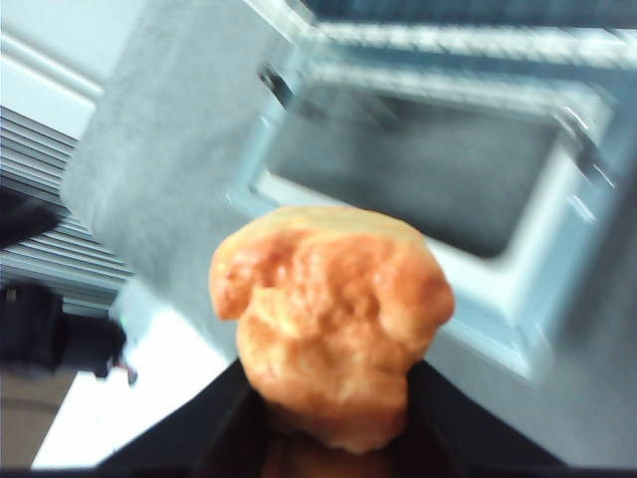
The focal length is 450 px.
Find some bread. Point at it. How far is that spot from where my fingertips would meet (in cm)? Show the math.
Where the fingertips would meet: at (330, 345), depth ≈ 12.3 cm
Bread: at (333, 319), depth ≈ 8.2 cm
Forward = object depth − fingertip depth = 8.2 − 12.3 = -4.1 cm
Right of the fingertips ≈ 0.0 cm
Down from the fingertips ≈ -1.5 cm
Straight-line distance = √(forward² + right² + down²) = √((-4.1)² + 0.0² + (-1.5)²) = 4.4 cm
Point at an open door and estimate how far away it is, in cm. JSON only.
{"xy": [498, 290], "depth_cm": 27.8}
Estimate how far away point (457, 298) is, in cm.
29.4
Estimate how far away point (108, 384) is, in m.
0.51
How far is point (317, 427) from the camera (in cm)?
8.3
